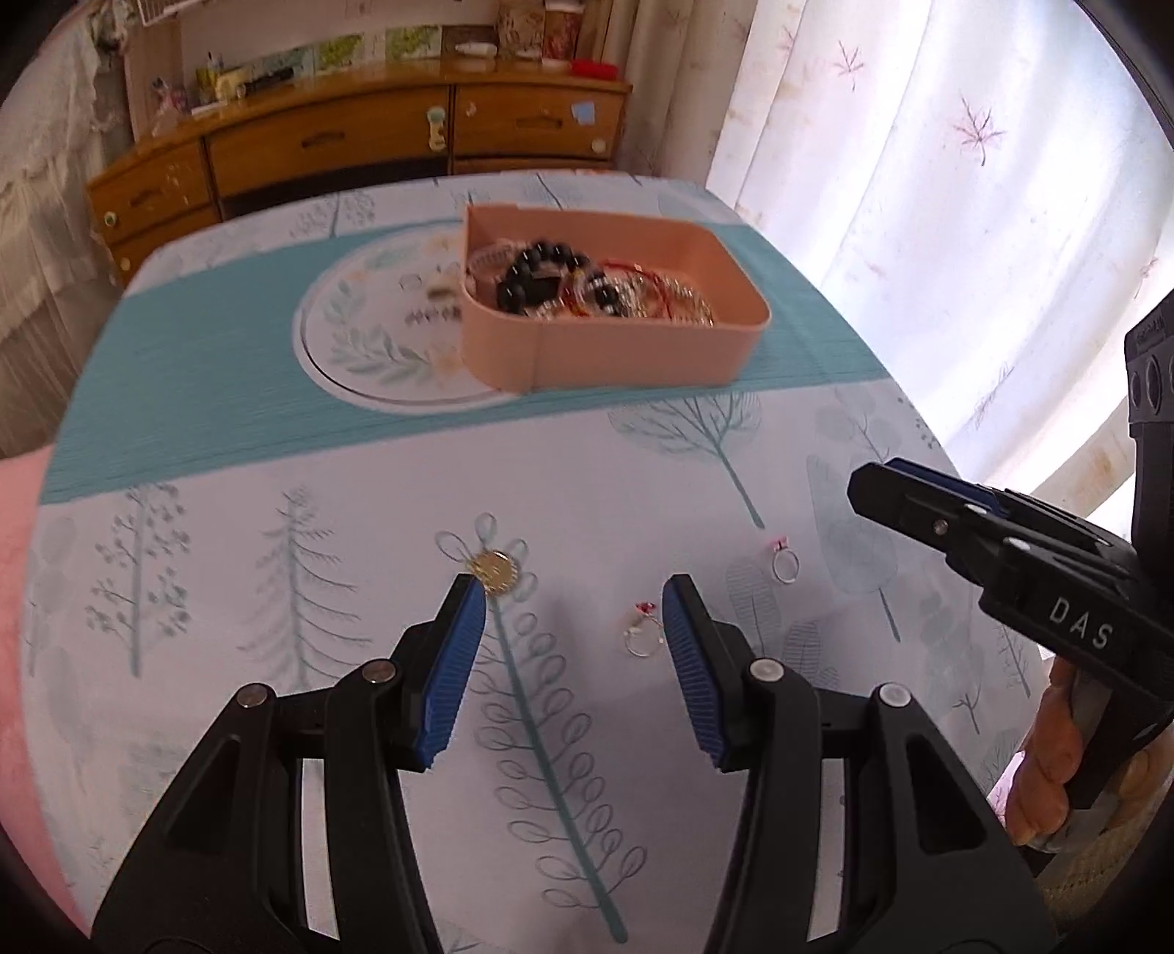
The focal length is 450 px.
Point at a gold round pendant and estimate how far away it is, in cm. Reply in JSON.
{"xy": [491, 568], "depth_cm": 17.3}
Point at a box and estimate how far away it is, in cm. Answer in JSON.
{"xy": [515, 352], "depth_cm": 21.0}
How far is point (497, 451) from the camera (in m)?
0.21
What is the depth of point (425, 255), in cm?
29.8
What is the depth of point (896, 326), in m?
0.36
